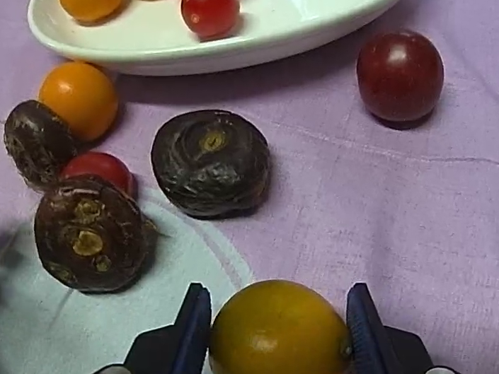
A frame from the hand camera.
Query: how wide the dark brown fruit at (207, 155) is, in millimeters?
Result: About 44 mm across.
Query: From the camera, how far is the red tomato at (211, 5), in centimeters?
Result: Its depth is about 19.9 cm.
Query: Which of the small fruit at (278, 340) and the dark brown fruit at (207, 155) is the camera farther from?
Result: The dark brown fruit is farther.
